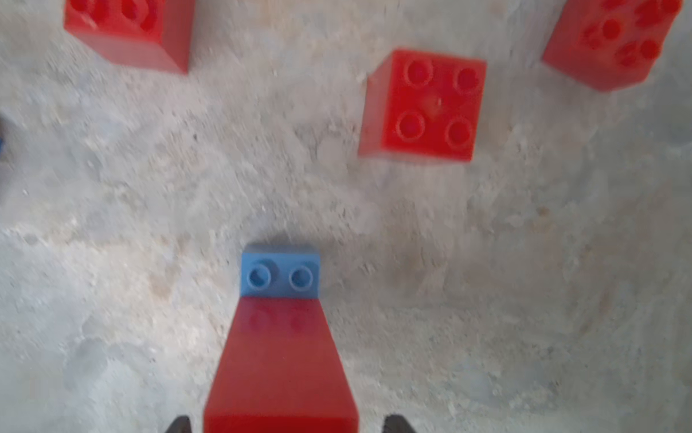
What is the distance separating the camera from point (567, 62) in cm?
17.4

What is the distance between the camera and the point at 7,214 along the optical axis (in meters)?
0.147

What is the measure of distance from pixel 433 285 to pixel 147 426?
143 mm

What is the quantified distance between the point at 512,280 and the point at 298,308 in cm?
10.4

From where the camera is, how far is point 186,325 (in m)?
0.164

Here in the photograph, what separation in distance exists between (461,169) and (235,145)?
0.100 meters

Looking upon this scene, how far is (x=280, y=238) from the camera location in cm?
16.8

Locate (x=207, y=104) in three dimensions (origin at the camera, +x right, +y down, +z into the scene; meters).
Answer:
(-0.060, -0.045, 0.157)

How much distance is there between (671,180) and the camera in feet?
0.642

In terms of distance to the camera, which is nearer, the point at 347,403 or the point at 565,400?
the point at 347,403

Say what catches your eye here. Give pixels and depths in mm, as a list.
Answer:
- light blue plastic brick [280,272]: 149 mm
- worktop [589,324]: 196 mm

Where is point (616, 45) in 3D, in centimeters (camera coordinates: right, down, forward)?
(10.3, -6.2, 16.6)

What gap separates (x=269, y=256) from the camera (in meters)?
0.148

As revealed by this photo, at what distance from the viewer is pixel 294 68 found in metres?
0.162

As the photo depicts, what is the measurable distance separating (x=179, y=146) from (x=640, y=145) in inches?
8.00

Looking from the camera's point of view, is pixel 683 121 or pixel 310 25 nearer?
pixel 310 25

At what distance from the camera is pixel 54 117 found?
146 millimetres

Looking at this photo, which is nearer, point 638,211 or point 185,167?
point 185,167
